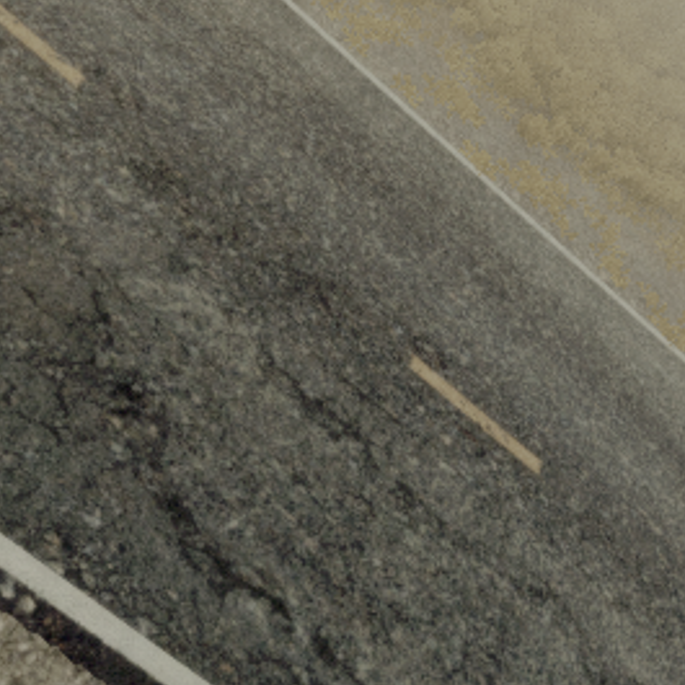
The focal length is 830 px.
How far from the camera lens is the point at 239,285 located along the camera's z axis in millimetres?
7198

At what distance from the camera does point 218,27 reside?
335 inches

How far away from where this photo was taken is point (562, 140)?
42.3ft

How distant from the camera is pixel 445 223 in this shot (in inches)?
384

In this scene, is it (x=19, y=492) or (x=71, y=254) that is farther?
(x=71, y=254)

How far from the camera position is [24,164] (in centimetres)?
618

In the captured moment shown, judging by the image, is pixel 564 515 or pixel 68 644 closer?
pixel 68 644

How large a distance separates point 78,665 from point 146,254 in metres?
3.07

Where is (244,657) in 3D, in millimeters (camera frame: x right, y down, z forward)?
(-737, 2164, 6024)

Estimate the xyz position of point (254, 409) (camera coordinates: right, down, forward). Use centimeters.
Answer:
(-76, 52, 681)

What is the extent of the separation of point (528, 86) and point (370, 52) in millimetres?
2903

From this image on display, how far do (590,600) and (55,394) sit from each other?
5.54m

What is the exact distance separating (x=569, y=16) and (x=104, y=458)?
40.3 feet

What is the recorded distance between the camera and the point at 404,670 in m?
6.88

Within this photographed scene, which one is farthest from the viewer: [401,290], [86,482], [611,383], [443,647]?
[611,383]

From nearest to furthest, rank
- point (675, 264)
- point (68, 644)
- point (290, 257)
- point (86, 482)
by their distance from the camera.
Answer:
point (68, 644)
point (86, 482)
point (290, 257)
point (675, 264)

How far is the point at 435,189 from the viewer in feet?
32.6

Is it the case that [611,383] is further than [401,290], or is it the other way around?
[611,383]

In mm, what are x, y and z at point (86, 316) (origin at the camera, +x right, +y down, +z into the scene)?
(-1966, -207, 6086)

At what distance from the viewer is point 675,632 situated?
30.4 feet

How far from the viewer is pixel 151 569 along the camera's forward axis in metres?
5.77

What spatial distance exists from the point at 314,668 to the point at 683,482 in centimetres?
595

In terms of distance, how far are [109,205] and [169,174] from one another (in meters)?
0.77
